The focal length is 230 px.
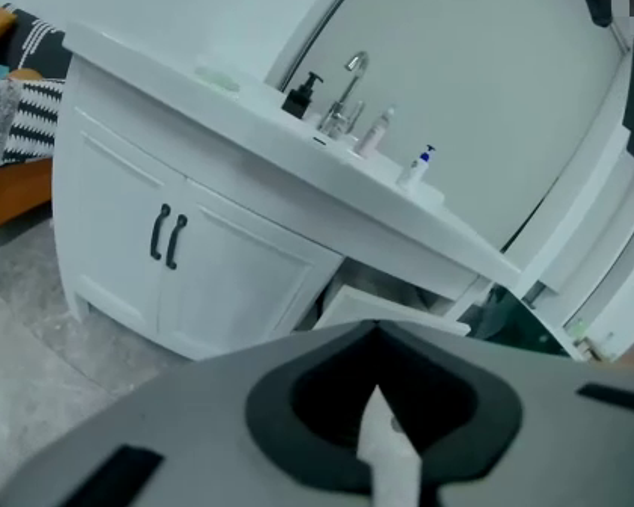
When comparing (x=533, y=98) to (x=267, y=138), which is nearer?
(x=267, y=138)

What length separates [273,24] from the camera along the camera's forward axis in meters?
0.523

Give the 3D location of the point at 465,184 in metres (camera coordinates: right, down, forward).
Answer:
(0.741, -0.333, 0.943)

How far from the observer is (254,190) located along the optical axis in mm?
348

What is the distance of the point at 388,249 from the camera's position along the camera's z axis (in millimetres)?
389

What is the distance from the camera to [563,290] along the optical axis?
1.299 metres

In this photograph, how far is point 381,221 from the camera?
323 mm

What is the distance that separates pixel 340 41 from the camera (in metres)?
0.657

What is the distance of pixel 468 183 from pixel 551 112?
673 millimetres

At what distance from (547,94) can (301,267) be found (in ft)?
4.757

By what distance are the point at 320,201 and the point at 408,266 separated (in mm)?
206

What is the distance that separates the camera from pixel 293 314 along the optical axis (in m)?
0.485

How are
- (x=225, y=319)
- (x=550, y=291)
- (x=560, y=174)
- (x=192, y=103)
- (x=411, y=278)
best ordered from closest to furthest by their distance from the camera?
(x=192, y=103) < (x=411, y=278) < (x=225, y=319) < (x=560, y=174) < (x=550, y=291)

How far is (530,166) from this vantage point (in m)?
0.835

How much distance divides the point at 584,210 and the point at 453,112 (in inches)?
42.89

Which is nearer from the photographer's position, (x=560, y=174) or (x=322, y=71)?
(x=322, y=71)

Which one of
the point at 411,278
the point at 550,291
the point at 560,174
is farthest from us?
the point at 550,291

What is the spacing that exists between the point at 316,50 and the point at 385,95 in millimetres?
339

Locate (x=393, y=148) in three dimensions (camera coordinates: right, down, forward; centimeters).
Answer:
(32.1, -45.9, 88.1)

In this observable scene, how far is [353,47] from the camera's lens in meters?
0.663

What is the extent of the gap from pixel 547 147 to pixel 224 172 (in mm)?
1530

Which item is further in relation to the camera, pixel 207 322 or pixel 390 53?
pixel 390 53

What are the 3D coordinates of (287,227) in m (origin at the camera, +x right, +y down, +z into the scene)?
(-0.049, -0.042, 0.379)
